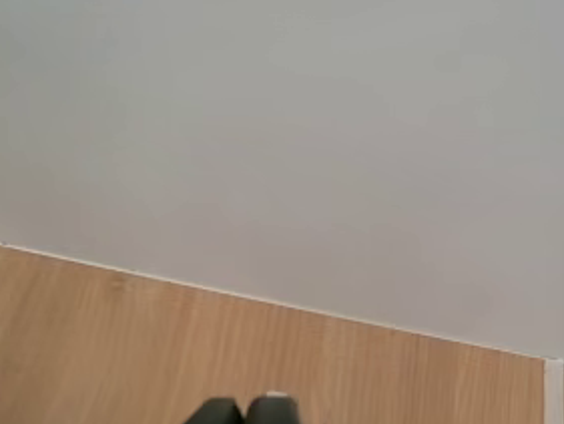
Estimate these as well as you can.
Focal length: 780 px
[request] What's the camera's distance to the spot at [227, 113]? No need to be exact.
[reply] The spot at [227, 113] sits 37cm from the camera.
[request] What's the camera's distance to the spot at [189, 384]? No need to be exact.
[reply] The spot at [189, 384] sits 45cm from the camera.
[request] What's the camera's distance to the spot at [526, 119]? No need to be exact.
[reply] The spot at [526, 119] sits 34cm from the camera.
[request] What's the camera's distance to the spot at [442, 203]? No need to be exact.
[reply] The spot at [442, 203] sits 39cm from the camera.
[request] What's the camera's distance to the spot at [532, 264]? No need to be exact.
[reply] The spot at [532, 264] sits 41cm from the camera.
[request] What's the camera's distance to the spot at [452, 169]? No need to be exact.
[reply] The spot at [452, 169] sits 37cm from the camera.
